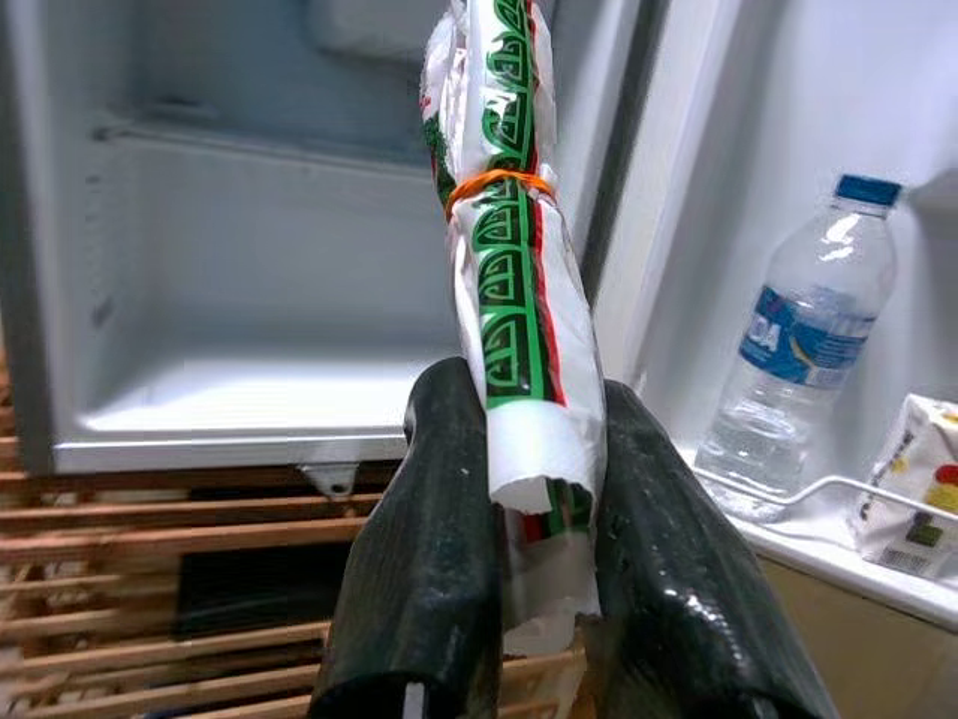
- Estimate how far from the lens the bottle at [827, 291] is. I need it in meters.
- I'd say 0.324 m.
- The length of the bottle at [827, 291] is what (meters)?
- About 0.188 m, I think.
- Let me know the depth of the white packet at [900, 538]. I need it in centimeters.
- 35.0 cm.
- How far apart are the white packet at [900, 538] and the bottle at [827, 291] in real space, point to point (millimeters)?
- Approximately 155 mm.
